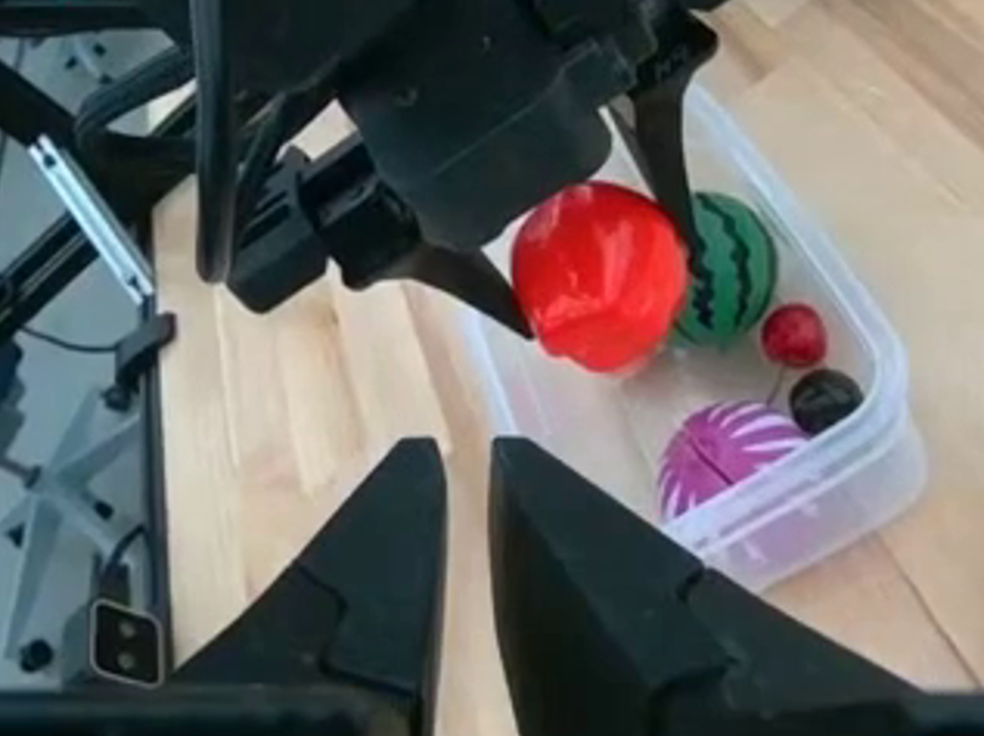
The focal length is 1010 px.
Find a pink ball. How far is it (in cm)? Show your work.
Location: (737, 436)
Endpoints: (662, 479), (778, 413)
Span in the image = √((778 − 662)² + (479 − 413)²) = 133 px
Real span ≈ 4.5 cm
Depth = focal length × real span ÷ span in the image = 1010 × 4.5 ÷ 133 = 34.2 cm
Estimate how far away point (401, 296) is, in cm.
56.7
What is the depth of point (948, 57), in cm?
41.5
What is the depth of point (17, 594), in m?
2.16
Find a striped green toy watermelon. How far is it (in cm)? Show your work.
Location: (737, 262)
Endpoints: (718, 345), (741, 204)
Span in the image = √((741 − 718)² + (345 − 204)²) = 143 px
Real span ≈ 5.3 cm
Depth = focal length × real span ÷ span in the image = 1010 × 5.3 ÷ 143 = 37.4 cm
